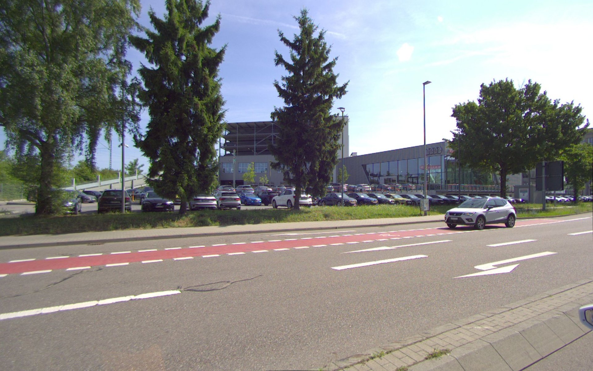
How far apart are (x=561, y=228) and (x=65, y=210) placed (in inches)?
961

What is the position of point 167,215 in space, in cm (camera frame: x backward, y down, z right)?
(-1561, 138, -676)

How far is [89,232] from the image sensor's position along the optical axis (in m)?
12.2

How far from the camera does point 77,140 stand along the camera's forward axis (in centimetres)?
1427

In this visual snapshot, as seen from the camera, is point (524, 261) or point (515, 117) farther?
point (515, 117)

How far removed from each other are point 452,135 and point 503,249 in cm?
3329

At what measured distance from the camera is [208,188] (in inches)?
676

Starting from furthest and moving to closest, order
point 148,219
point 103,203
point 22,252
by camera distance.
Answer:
point 103,203
point 148,219
point 22,252

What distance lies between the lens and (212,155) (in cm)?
1668

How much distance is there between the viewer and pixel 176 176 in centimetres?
1499

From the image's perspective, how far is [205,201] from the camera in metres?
20.3

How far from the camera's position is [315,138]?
61.8ft

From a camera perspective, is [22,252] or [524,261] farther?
[22,252]

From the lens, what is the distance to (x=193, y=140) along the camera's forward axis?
15.2 m

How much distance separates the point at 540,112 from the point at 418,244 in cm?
3052

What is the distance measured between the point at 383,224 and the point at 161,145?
12.3 m

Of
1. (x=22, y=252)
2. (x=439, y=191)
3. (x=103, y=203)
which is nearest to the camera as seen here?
(x=22, y=252)

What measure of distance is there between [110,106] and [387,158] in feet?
216

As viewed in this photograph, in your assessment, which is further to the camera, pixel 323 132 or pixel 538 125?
pixel 538 125

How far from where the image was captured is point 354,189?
49754mm

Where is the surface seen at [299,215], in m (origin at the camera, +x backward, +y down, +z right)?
(-18.58, 1.61, 0.02)

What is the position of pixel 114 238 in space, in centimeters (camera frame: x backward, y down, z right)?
(-1127, 181, -684)

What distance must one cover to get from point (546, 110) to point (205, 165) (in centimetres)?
3309
